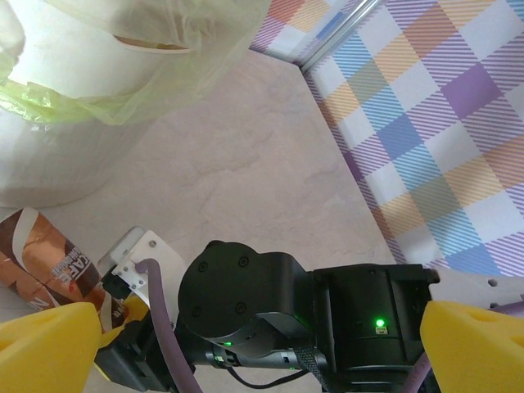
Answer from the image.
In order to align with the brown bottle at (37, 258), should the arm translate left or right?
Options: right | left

left

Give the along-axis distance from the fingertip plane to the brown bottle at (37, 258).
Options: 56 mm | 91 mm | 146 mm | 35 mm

146 mm

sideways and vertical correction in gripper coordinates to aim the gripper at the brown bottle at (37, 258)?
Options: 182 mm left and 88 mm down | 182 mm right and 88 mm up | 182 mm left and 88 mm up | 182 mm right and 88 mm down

182 mm left and 88 mm down

